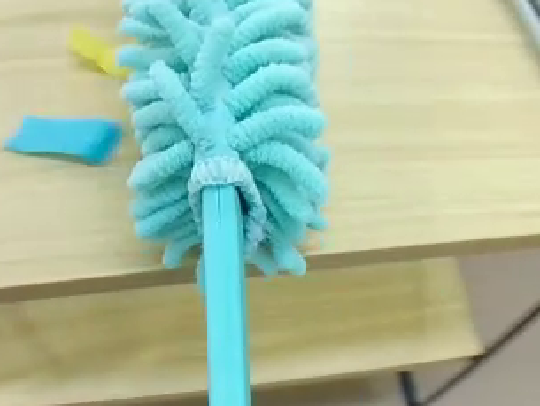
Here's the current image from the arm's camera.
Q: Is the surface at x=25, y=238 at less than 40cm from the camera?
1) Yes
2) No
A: 1
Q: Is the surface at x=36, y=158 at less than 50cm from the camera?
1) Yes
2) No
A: 1
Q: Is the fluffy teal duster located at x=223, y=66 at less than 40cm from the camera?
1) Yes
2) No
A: 1
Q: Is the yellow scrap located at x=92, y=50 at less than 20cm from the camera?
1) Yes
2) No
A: 2
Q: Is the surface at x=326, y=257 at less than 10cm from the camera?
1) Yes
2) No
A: 2
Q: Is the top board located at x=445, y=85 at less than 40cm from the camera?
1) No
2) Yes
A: 2
